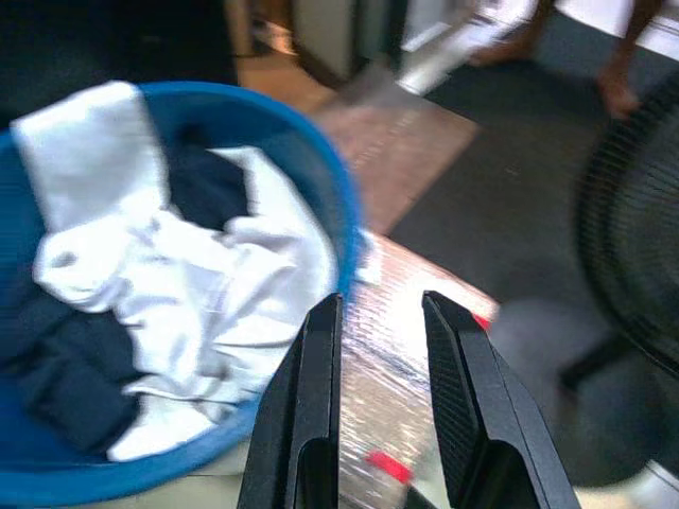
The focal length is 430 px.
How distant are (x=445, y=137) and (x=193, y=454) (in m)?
1.021

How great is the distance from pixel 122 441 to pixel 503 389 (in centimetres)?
33.8

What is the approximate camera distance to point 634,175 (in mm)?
430

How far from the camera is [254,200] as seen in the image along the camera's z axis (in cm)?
36.8

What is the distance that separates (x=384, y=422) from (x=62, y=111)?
0.439m

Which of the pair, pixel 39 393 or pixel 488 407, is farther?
pixel 39 393

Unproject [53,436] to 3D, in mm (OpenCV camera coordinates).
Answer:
(-205, 134, 308)

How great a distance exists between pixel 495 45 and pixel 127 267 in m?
1.257

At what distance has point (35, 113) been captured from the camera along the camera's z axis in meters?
0.355

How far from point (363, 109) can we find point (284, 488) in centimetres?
114.3

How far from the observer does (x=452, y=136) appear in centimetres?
109.0

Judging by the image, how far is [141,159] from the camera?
0.378 metres

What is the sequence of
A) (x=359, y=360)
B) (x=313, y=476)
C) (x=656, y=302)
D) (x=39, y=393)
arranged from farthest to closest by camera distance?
(x=359, y=360) > (x=656, y=302) > (x=39, y=393) > (x=313, y=476)

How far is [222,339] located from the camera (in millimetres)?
326

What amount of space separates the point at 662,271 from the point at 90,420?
0.533 m

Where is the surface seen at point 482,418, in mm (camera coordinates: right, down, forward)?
(23, 28, 70)

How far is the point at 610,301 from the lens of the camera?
47.2 cm

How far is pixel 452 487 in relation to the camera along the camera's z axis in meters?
0.081

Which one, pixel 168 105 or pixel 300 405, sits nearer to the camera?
pixel 300 405

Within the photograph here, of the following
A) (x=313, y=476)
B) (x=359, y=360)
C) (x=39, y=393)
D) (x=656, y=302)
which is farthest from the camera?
(x=359, y=360)

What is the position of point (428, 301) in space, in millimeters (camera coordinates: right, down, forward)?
(22, 13, 107)

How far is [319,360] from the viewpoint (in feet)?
0.267

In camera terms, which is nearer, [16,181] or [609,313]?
[16,181]
